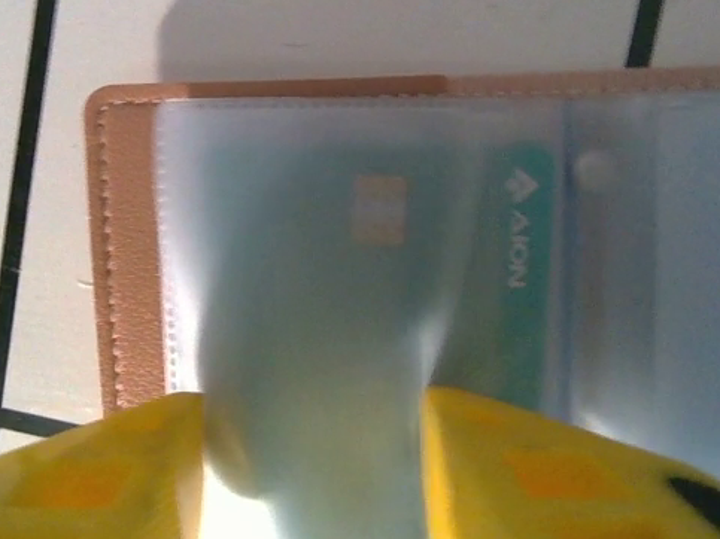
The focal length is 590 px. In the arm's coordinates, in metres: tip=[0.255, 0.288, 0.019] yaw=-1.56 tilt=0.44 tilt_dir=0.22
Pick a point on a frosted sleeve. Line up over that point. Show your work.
Frosted sleeve: pixel (315, 289)
Where the gripper would land: (312, 419)
Offset right in the picture ≈ 0.001 m
Offset up in the picture ≈ 0.021 m
Picture right, in the arm's axes = (cos(yaw), sin(yaw)) = (cos(-1.56), sin(-1.56)) = (0.011, -1.000)
Picture up, in the arm's axes = (-sin(yaw), cos(yaw)) = (1.000, 0.011)
Move = offset right * picture right + offset up * picture up = 0.001 * (0.011, -1.000) + 0.021 * (1.000, 0.011) = (0.021, -0.001) m
Target = tip + move = (0.255, 0.288) + (0.021, -0.001) = (0.276, 0.287) m
Distance to move = sqrt(0.021^2 + (-0.001)^2) = 0.021 m
Lined up already (within 0.02 m)? 0.021 >= 0.02, so no
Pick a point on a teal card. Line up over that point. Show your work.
Teal card: pixel (516, 244)
Where the gripper would land: (312, 419)
Offset right in the picture ≈ 0.033 m
Offset up in the picture ≈ 0.028 m
Picture right, in the arm's axes = (cos(yaw), sin(yaw)) = (cos(-1.56), sin(-1.56)) = (0.011, -1.000)
Picture up, in the arm's axes = (-sin(yaw), cos(yaw)) = (1.000, 0.011)
Move = offset right * picture right + offset up * picture up = 0.033 * (0.011, -1.000) + 0.028 * (1.000, 0.011) = (0.028, -0.033) m
Target = tip + move = (0.255, 0.288) + (0.028, -0.033) = (0.283, 0.255) m
Distance to move = sqrt(0.028^2 + (-0.033)^2) = 0.043 m
Lined up already (within 0.02 m)? 0.043 >= 0.02, so no
